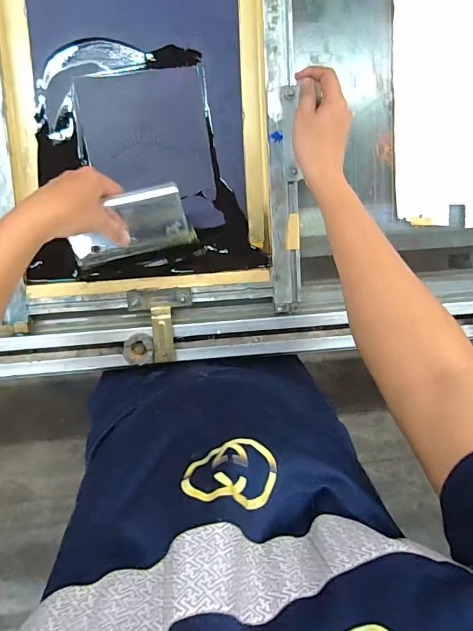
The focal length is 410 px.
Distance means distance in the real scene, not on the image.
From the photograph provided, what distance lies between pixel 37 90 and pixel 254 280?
37.1 centimetres

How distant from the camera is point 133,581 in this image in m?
0.231

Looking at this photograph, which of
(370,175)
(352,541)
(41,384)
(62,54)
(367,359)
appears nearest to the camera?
(352,541)

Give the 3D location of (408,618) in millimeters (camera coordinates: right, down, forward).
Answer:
(75, 131, 197)

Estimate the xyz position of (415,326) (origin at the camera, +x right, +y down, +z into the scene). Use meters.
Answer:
(0.151, 0.008, 0.354)

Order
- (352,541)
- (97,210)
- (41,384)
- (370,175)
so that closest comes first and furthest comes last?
(352,541) → (97,210) → (370,175) → (41,384)

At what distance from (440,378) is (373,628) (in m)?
0.186

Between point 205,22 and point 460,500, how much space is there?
22.53 inches

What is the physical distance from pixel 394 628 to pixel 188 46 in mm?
584

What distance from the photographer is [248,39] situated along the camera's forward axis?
19.89 inches

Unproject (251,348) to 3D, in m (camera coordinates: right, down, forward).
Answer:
(0.020, 0.043, 0.575)

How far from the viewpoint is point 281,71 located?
499 millimetres

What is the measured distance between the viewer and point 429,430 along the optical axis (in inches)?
12.75

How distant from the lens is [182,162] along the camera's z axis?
52.9cm

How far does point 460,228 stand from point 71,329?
0.576m

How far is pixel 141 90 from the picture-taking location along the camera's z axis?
502 millimetres

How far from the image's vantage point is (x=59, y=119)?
1.650 feet

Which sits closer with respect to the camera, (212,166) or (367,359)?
(367,359)

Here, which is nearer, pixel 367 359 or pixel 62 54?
pixel 367 359

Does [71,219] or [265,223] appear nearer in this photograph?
[71,219]

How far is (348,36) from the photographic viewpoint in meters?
0.523

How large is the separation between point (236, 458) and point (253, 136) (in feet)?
1.378

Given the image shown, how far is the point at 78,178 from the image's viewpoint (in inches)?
16.15
